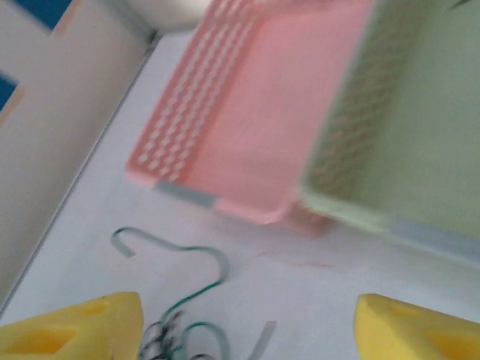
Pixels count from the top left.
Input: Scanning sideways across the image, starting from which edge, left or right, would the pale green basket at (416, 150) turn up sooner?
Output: Right.
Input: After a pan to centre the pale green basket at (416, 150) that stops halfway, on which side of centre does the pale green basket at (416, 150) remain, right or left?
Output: Right.
